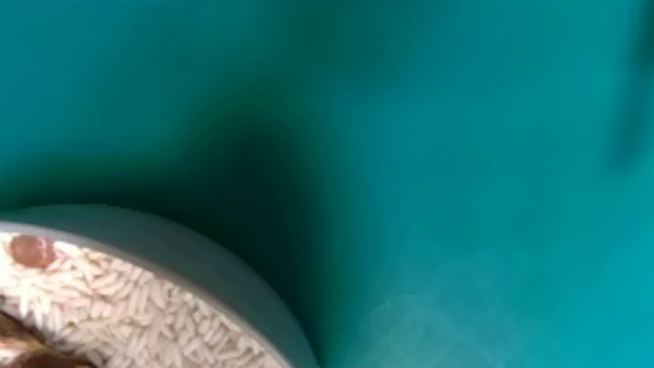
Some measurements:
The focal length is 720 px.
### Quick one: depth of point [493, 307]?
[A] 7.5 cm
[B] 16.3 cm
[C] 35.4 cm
B

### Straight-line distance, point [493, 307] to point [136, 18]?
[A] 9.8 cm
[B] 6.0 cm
A

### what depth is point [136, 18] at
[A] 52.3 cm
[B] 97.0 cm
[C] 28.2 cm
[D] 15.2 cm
D

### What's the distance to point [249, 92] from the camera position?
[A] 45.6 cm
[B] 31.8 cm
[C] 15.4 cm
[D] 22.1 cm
C

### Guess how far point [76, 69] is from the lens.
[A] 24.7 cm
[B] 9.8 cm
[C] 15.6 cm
C

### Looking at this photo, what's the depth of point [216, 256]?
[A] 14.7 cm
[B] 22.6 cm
A

